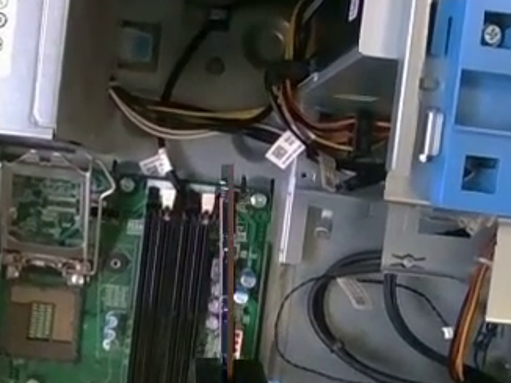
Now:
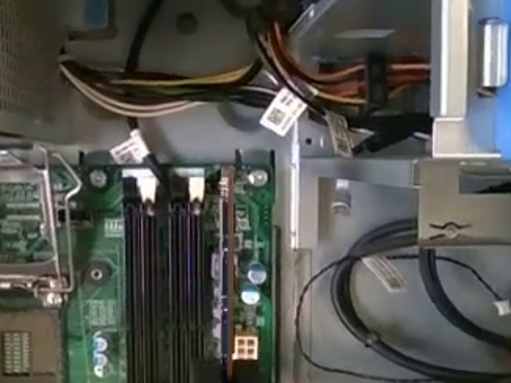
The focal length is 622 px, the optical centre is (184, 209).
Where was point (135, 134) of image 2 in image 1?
[162, 151]
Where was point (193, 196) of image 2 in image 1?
[204, 209]
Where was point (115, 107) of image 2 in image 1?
[149, 128]
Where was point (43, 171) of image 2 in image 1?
[85, 173]
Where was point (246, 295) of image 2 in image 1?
[237, 296]
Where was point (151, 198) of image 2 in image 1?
[169, 206]
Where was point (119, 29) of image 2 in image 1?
[160, 64]
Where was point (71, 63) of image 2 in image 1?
[118, 88]
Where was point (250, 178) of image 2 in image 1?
[251, 199]
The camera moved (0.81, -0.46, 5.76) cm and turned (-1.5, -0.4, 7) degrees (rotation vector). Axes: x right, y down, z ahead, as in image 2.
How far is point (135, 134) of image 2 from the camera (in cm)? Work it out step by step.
In image 1: (162, 151)
Lens distortion: small
Without the rotation = (162, 151) rotated by (1.5, 0.4, -7) degrees = (158, 137)
Disparity in x = 158 - 135 = 23 px
Pixels from centre = 158 - 184 = -26 px
Depth = (focal length * move right - pixels from centre * move ahead) / disparity = (622 * 0.81 - (-26) * 5.76) / 23 = (503.82 - (-149.76)) / 23 = 653.58 / 23 = 28.4 cm
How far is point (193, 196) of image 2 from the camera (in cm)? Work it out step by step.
In image 1: (204, 209)
Lens distortion: small
Without the rotation = (204, 209) rotated by (1.5, 0.4, -7) degrees = (207, 190)
Disparity in x = 207 - 193 = 14 px
Pixels from centre = 207 - 184 = 23 px
Depth = (focal length * move right - pixels from centre * move ahead) / disparity = (622 * 0.81 - 23 * 5.76) / 14 = (503.82 - 132.48) / 14 = 371.34 / 14 = 26.5 cm
